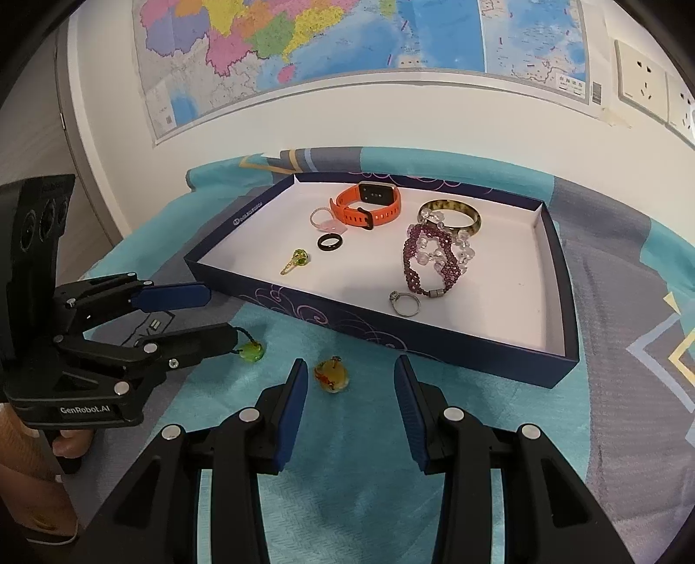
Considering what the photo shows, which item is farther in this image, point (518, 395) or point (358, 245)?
point (358, 245)

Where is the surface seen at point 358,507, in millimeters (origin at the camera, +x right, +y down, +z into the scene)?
(4, 95, 94)

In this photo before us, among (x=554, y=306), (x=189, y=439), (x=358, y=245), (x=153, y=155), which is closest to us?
(x=189, y=439)

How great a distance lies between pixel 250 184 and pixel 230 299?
31.4cm

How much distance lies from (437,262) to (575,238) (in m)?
0.166

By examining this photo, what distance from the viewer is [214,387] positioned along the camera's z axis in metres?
0.148

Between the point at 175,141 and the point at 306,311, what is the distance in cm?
63.6

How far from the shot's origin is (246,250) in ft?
0.816

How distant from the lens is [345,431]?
123mm

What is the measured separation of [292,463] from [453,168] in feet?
1.082

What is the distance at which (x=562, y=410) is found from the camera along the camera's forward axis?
10.4 centimetres

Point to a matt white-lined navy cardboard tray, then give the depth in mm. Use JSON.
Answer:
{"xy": [560, 278], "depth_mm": 142}

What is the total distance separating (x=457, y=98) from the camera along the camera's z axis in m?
0.229

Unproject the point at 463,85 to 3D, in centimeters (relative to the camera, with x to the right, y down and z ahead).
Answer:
(13.2, -24.9, 21.4)

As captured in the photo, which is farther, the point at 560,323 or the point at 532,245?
the point at 532,245

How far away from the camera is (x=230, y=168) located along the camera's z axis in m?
0.425

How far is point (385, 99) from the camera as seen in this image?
26.7cm

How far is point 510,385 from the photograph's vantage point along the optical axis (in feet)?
0.405
